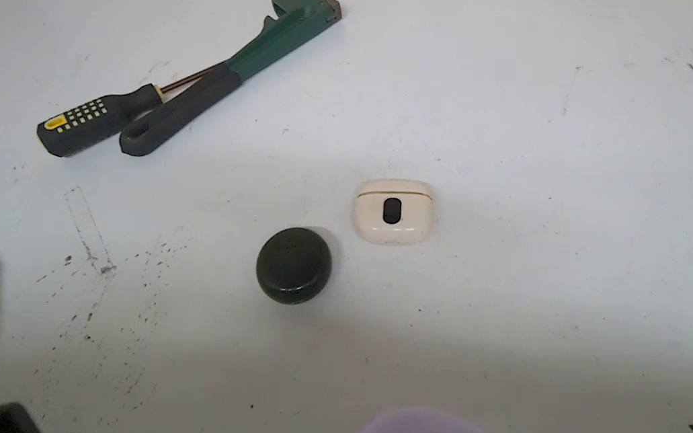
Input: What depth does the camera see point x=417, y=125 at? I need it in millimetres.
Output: 366
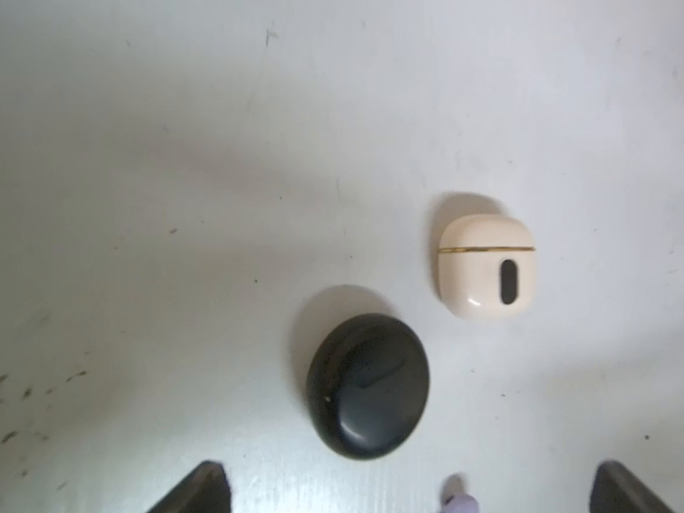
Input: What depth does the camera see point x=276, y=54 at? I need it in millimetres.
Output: 150
